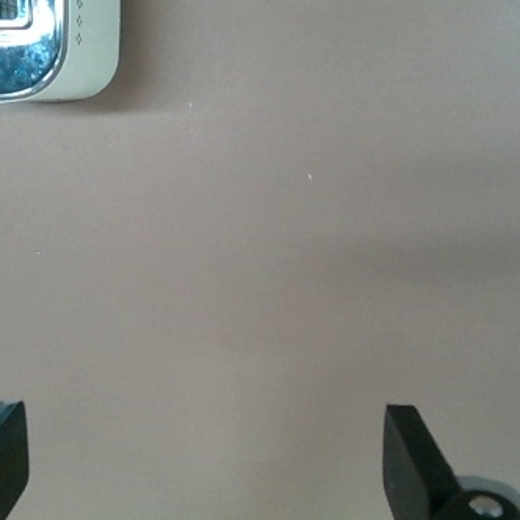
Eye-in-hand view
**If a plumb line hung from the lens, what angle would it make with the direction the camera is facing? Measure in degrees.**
15

